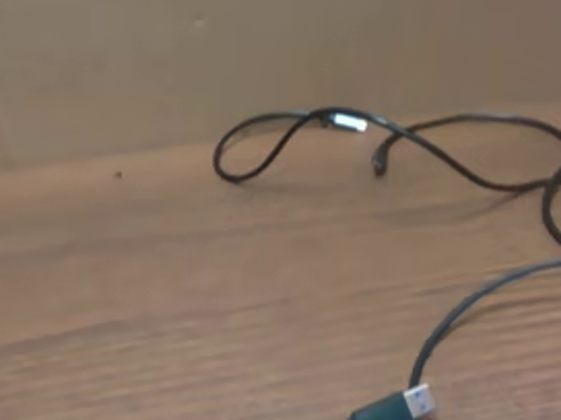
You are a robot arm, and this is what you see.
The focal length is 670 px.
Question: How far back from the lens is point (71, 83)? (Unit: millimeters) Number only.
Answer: 589

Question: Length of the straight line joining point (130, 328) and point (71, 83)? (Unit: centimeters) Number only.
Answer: 28.7

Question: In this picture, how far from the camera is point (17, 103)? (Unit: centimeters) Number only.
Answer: 59.2

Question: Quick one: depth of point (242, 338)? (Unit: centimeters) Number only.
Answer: 38.1

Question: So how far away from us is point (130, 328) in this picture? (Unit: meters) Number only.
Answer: 0.395

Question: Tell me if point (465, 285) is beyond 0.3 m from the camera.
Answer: Yes

